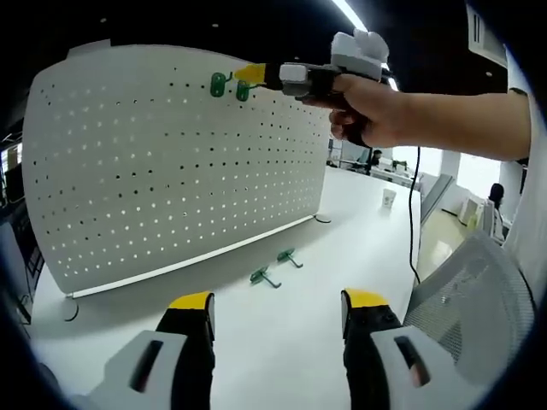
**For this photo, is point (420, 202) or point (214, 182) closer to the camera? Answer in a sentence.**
Comparing point (420, 202) and point (214, 182), the smaller distance from the camera belongs to point (214, 182).

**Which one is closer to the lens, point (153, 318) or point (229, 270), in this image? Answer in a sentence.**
Weighing point (153, 318) against point (229, 270) for camera distance, the nearer is point (153, 318).

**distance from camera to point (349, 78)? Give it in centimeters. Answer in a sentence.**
Point (349, 78) is at a depth of 14.8 centimeters.

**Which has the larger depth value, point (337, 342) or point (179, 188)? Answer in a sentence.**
Seen from the camera, of point (337, 342) and point (179, 188) the further one is point (179, 188).

